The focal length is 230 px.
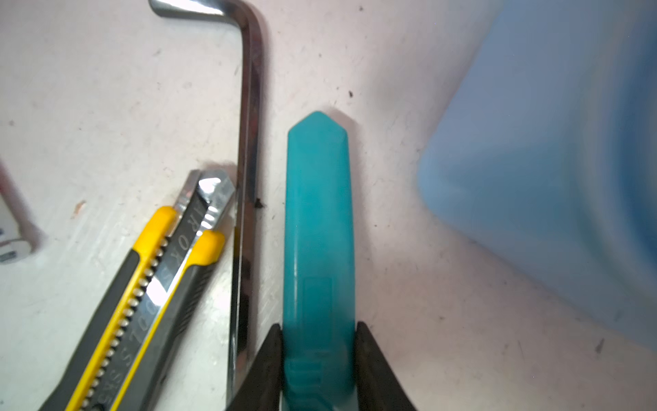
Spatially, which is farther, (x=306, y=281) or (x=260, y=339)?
(x=260, y=339)

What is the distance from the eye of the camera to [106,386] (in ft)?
0.298

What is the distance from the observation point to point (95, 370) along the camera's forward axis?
0.295 ft

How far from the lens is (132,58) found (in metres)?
0.098

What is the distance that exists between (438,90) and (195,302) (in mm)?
136

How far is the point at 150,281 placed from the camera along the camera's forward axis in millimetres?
91

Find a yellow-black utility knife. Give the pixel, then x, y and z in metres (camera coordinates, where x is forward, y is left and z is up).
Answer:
[152,295], at (0.091, 0.064, -0.034)

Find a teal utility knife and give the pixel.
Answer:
(318, 231)

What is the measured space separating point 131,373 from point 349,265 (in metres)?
0.094

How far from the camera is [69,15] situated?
9.6cm

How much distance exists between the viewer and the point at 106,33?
0.318 feet

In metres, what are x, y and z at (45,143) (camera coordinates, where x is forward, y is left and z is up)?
(0.098, 0.116, 0.025)

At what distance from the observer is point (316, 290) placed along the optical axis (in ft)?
0.275

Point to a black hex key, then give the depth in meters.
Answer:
(249,142), 0.093 meters

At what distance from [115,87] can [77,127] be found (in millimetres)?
23

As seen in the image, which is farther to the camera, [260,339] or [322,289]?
[260,339]

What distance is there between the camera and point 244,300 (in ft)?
0.321

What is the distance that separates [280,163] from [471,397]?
0.445ft

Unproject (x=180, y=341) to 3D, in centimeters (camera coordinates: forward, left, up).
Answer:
(10.4, 6.1, -5.8)
